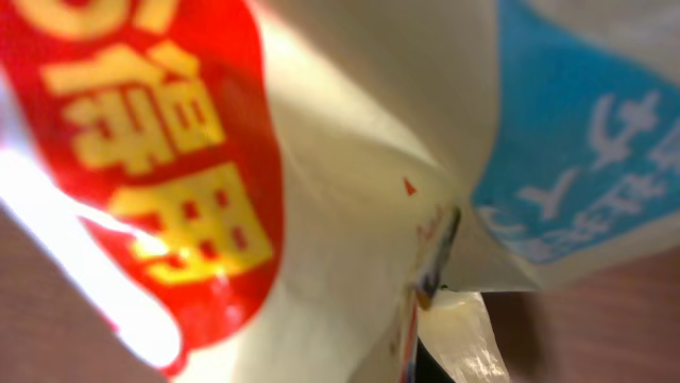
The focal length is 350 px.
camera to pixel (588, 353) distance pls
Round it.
About 16 cm.
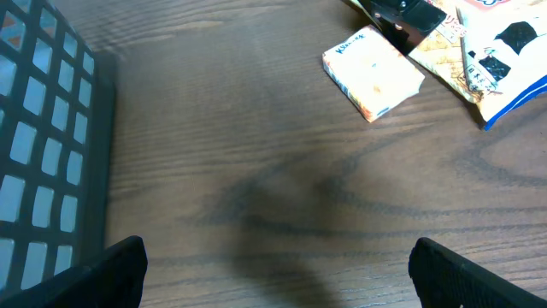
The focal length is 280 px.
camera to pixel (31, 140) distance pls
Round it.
About 18 cm.
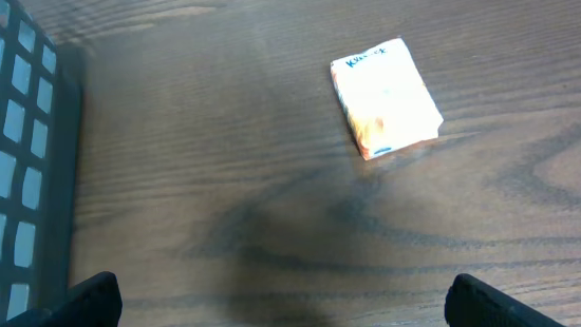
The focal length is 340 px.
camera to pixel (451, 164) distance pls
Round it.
About 23 cm.
